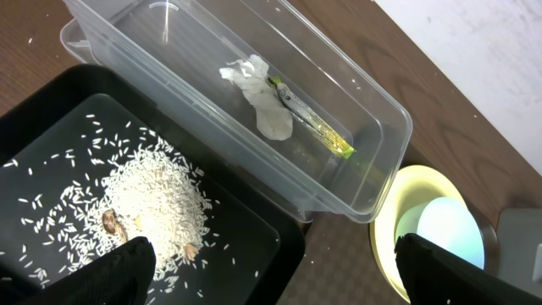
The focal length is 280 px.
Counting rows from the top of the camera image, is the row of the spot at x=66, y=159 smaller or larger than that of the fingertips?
The row number is smaller for the spot at x=66, y=159.
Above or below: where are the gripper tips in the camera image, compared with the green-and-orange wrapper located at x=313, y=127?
The gripper tips appear below the green-and-orange wrapper located at x=313, y=127 in the camera image.
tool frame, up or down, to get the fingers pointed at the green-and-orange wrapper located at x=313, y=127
The gripper should go down.
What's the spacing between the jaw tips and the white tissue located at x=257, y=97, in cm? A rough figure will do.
22 centimeters, roughly.
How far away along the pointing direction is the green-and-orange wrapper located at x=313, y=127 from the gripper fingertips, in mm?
Still 224 millimeters.
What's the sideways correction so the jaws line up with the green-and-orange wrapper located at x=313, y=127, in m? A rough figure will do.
0.05 meters to the right.
